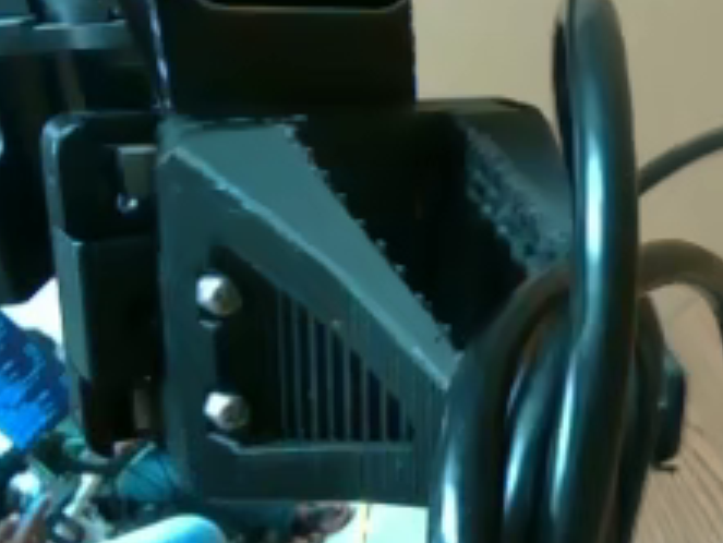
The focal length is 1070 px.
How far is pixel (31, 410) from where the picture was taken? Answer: I'd say 93.0 in.
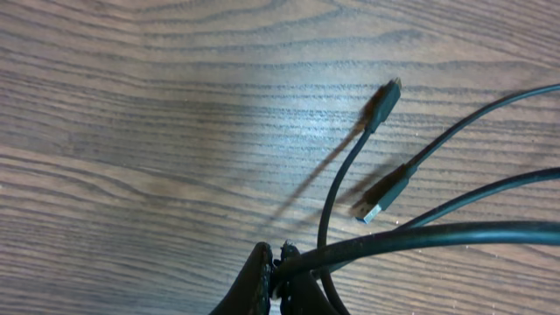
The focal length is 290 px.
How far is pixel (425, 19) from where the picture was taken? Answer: I'd say 7.1 in.
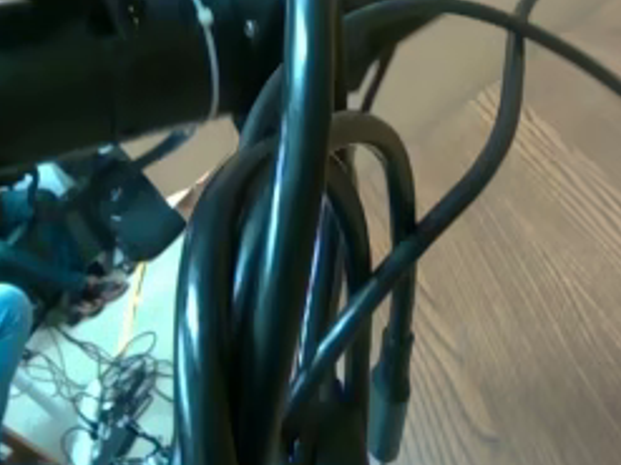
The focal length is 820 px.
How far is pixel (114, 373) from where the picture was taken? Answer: I'd say 99.8 in.
